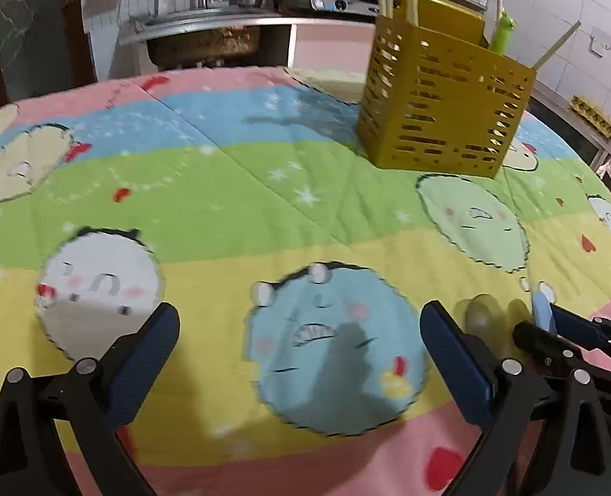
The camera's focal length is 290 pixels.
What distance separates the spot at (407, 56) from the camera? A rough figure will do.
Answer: Seen from the camera, the spot at (407, 56) lies at a depth of 17 centimeters.
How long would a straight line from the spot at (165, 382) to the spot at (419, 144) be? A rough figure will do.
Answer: The straight-line distance between the spot at (165, 382) and the spot at (419, 144) is 25 centimeters.
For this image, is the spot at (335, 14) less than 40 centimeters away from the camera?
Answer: No.
